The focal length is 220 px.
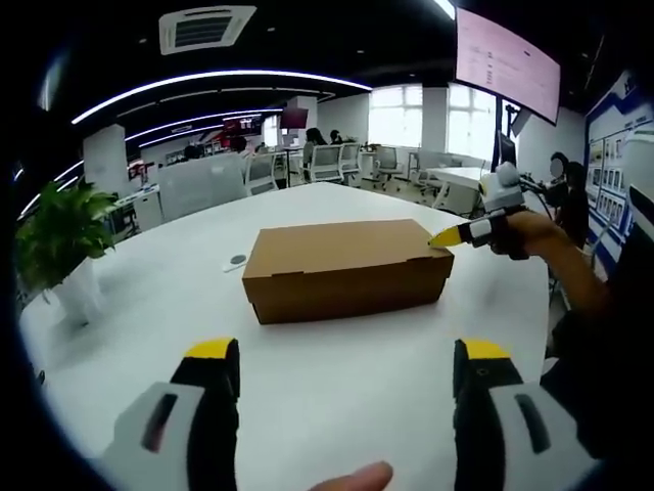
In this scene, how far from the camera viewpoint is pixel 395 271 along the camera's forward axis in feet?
0.93

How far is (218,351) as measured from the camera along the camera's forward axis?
82mm

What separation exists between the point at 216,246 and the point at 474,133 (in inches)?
206.10

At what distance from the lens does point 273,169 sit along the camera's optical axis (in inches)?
97.93

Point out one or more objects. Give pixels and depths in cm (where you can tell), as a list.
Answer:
- plain brown cardboard shoe box (347, 269): 27.0 cm
- round white table (337, 378): 22.0 cm
- potted green plant (63, 246)

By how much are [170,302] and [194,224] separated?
452 millimetres

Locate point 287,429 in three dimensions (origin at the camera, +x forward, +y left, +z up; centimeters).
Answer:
(15.8, 5.6, -18.8)

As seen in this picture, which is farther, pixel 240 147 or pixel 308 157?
pixel 308 157

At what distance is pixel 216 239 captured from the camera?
543 millimetres

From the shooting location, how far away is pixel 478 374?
6.5 cm

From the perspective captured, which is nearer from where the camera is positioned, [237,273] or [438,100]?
[237,273]

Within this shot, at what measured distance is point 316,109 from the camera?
6.02 meters

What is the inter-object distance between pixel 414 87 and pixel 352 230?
581.2 cm

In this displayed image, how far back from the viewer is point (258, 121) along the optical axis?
276.2 centimetres

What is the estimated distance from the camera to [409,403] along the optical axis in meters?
0.18

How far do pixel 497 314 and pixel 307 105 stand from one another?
722.3 cm

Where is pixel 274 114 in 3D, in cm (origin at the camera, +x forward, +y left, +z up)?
(564.1, 213.9, 421.7)

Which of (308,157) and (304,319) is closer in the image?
(304,319)
